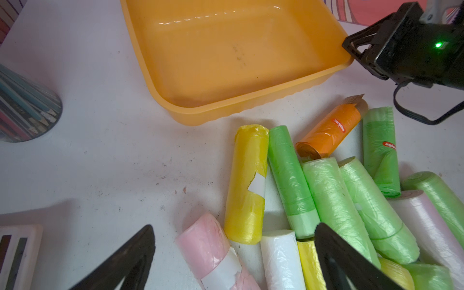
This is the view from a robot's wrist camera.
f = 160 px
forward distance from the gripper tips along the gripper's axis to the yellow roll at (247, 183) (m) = 0.100
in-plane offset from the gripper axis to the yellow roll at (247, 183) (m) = right 0.018, then down 0.048
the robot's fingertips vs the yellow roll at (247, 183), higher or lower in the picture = lower
